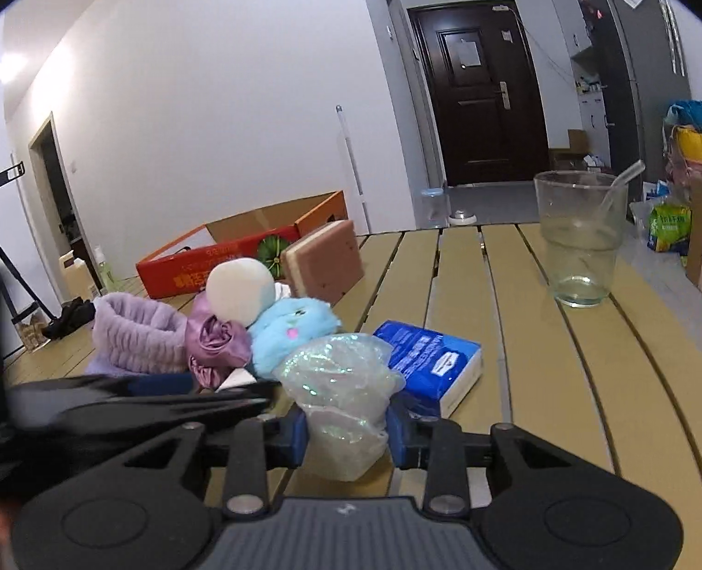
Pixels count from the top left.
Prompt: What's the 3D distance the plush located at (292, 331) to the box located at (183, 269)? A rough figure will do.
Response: They're about 33cm apart.

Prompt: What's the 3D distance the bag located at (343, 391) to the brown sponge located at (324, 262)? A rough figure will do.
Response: They're about 23cm apart.

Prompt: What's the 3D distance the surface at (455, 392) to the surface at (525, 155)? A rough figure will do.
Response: They're about 390cm apart.

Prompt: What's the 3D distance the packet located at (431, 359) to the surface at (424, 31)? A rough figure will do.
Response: They're about 407cm apart.

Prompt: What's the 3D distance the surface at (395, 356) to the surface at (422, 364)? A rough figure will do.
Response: They're about 2cm apart.

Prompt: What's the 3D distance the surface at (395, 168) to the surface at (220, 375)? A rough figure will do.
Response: They're about 149cm apart.

